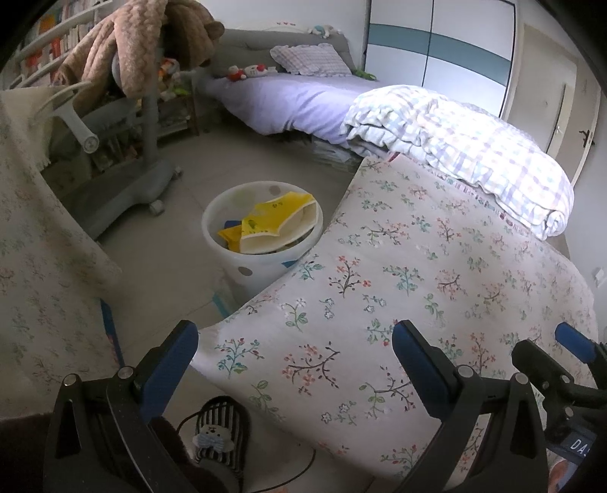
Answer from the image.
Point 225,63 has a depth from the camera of 107.7 cm.
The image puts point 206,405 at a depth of 40.5 cm.
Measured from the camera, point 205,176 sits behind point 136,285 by 41.0 cm.
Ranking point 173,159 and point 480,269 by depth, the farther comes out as point 173,159.
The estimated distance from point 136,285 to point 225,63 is 142.3 cm.
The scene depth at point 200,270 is 66.4 cm.
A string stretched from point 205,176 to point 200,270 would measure 57.5 cm.
